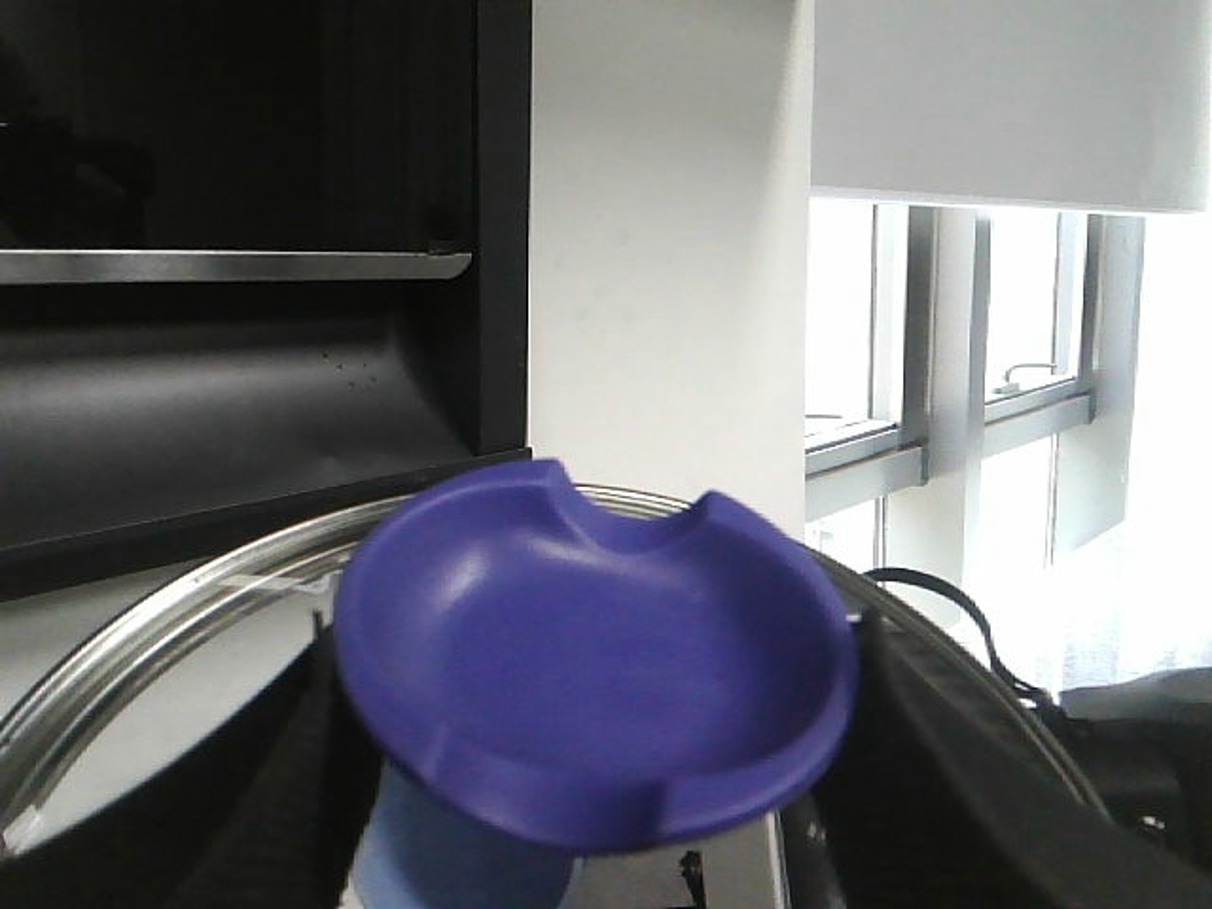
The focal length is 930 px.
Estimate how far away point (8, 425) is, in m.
0.36
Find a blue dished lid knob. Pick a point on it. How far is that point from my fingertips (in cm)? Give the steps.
Where the fingertips would meet: at (603, 682), depth ≈ 11.6 cm
Blue dished lid knob: at (599, 680), depth ≈ 10.9 cm
Forward = object depth - fingertip depth = 10.9 - 11.6 = -0.7 cm
Right of the fingertips ≈ 0.0 cm
Down from the fingertips ≈ -0.2 cm
Total distance = √(forward² + right² + down²) = √((-0.7)² + 0.0² + (-0.2)²) = 0.7 cm
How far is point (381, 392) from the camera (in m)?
0.48
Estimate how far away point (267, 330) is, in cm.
44.5
